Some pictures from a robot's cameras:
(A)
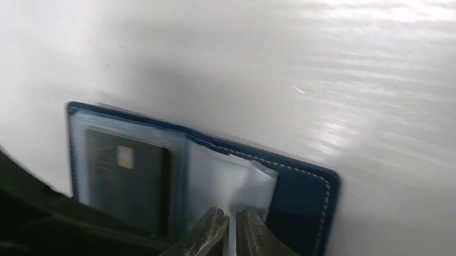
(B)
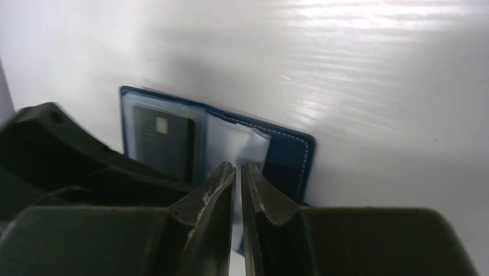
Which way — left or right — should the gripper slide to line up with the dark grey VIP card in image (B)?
Left
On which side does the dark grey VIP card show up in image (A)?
Left
